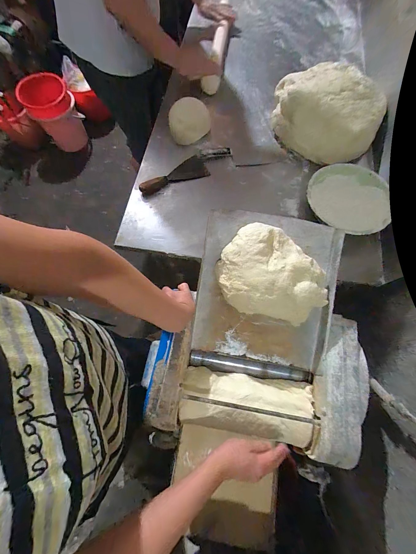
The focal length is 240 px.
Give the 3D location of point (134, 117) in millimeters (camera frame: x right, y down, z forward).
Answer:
(-368, -794, 1189)

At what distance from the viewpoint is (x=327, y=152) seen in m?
0.680

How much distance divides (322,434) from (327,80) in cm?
86.6

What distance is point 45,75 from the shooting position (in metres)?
1.234

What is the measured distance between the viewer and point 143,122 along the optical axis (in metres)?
1.196

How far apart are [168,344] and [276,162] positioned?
60.0 centimetres

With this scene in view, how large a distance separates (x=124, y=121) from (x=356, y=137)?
3.605ft

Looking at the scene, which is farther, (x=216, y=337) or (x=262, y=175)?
(x=262, y=175)

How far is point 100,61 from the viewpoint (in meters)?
0.986

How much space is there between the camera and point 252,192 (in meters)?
0.683

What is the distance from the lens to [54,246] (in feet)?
0.935

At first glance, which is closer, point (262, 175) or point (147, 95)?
point (262, 175)

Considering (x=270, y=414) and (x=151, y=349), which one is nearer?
(x=270, y=414)

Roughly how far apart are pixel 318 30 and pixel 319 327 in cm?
110.9

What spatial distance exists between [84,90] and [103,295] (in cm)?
173.8

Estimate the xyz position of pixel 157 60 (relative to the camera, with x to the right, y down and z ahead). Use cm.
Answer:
(-17.9, -76.6, 84.1)

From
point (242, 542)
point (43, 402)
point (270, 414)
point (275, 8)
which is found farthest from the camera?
point (275, 8)

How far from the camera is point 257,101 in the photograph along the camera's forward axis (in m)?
0.793

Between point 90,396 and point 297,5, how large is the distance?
145.3 centimetres

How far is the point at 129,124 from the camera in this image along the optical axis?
1.233m

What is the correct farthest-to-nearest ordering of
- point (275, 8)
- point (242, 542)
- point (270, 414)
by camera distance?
point (275, 8) > point (242, 542) > point (270, 414)

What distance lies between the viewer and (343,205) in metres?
0.601

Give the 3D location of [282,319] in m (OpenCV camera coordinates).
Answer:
(0.173, 0.099, 0.555)
